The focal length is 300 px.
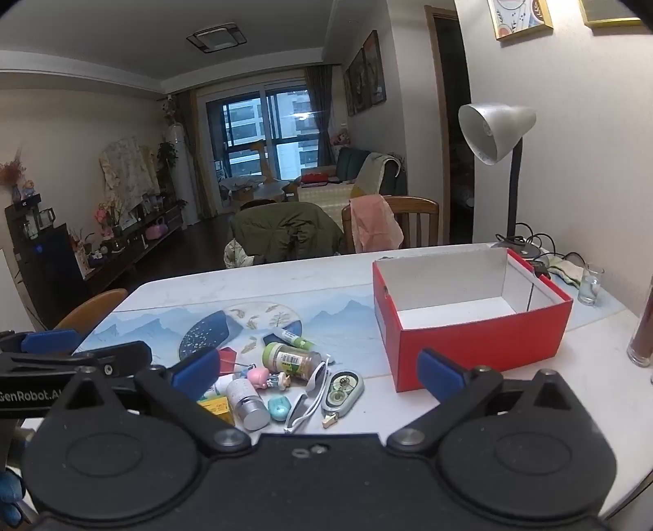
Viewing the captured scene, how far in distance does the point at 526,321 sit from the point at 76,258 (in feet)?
10.181

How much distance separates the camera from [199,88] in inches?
159.56

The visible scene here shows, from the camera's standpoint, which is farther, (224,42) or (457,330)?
(224,42)

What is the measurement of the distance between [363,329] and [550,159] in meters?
0.797

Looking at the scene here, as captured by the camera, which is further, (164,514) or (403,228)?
(403,228)

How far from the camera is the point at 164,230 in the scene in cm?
372.3

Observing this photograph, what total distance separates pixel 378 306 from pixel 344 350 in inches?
3.67

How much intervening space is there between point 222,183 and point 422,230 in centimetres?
289.7

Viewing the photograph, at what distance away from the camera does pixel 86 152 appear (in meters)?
2.411

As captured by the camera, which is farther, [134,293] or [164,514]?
[134,293]

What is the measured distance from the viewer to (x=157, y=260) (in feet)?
11.168

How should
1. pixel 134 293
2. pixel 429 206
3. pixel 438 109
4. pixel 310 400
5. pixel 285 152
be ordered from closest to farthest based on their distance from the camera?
pixel 310 400 < pixel 134 293 < pixel 429 206 < pixel 438 109 < pixel 285 152

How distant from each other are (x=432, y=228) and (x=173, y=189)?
14.171ft

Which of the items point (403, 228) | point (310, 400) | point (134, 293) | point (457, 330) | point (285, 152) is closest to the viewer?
point (457, 330)

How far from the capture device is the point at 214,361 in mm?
122

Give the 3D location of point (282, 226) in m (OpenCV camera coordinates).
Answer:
(-0.189, -0.262, 1.474)

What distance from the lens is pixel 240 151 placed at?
15.495 feet

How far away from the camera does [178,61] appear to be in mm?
3041

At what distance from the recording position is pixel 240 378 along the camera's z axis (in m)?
0.393

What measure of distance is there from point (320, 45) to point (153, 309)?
438.2 cm

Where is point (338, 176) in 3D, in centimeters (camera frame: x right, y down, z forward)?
(24.9, -143.4, 408.7)

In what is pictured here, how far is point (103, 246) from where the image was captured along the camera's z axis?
268.2 cm

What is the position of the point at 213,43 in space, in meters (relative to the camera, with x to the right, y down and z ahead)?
(-1.270, -2.792, 2.623)
